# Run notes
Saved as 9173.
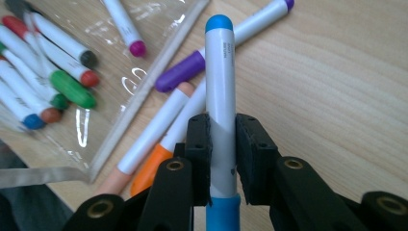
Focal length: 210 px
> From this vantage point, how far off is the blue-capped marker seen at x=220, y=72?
Depth: 10.6 centimetres.
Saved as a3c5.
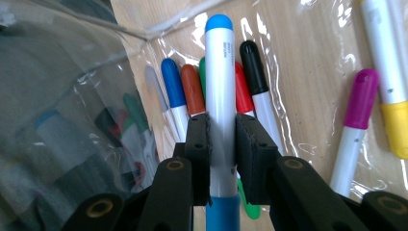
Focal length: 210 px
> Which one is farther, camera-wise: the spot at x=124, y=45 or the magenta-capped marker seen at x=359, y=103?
The spot at x=124, y=45 is further.
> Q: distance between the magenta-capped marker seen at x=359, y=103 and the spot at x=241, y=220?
My estimate is 15.4 centimetres.
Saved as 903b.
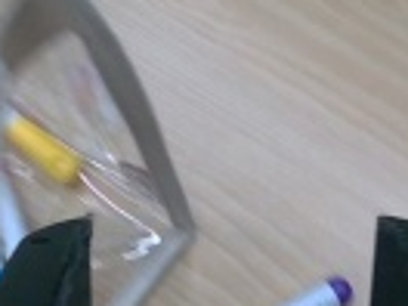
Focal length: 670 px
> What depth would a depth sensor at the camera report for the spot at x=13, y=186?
Its depth is about 35.0 centimetres.
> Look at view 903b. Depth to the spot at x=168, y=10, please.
It's roughly 40.8 centimetres from the lens.
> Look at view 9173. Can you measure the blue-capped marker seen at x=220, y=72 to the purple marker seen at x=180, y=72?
7.5 centimetres
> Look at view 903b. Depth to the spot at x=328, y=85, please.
Depth: 38.0 centimetres.
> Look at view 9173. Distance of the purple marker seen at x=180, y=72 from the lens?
17.4 centimetres or so.
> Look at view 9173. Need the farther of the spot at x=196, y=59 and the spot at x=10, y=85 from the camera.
The spot at x=10, y=85 is farther.
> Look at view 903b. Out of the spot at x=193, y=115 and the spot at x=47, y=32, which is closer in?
The spot at x=47, y=32 is closer to the camera.
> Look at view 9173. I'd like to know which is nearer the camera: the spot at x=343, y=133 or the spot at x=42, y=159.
The spot at x=343, y=133, by the look of it.
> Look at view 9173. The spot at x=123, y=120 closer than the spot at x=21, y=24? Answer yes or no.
yes
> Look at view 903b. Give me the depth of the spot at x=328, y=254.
Estimated at 32.9 centimetres.
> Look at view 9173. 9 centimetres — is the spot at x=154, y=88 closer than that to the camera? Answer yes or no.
no
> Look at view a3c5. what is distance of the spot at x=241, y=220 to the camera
21.5 centimetres, roughly.
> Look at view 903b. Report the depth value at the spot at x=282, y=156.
About 35.7 centimetres from the camera.
